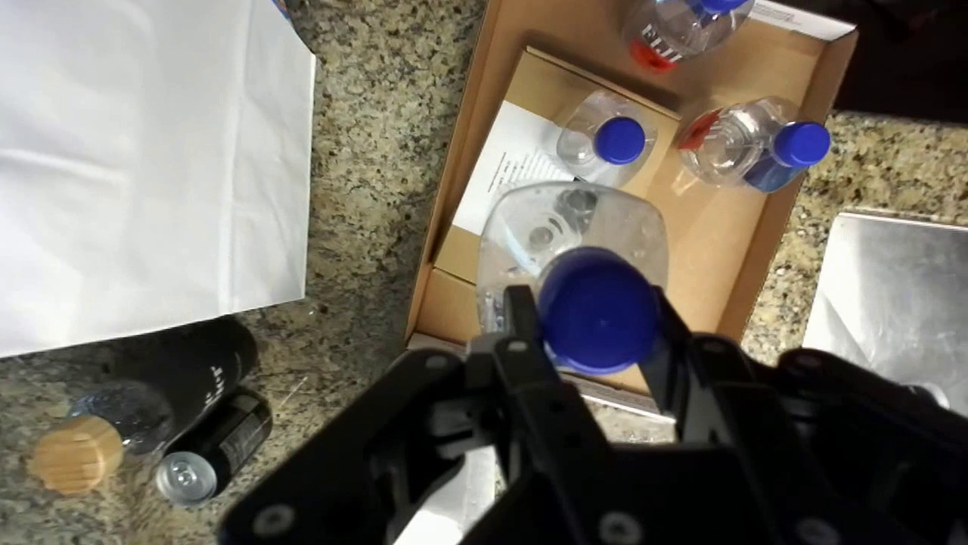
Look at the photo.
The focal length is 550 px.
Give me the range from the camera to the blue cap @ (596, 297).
148 millimetres

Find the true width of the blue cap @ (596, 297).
32 millimetres

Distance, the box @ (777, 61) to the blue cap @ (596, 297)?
509 millimetres

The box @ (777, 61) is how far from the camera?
537 millimetres

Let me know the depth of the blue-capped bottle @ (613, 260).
156 millimetres

